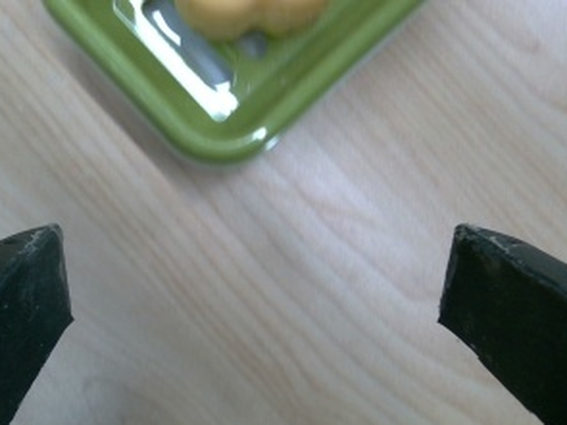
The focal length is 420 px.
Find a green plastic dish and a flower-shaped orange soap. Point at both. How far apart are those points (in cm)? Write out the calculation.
Green plastic dish: pixel (168, 87), depth ≈ 12.4 cm
Flower-shaped orange soap: pixel (221, 20), depth ≈ 13.4 cm
Gap in the image plane ≈ 3.0 cm
Depth gap = 13.4 - 12.4 = 1.0 cm
Distance = √(gap in the image plane² + depth gap²) = √(3.0² + 1.0²) = 3.2 cm
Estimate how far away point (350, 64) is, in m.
0.12
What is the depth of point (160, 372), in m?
0.17
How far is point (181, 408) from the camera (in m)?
0.17
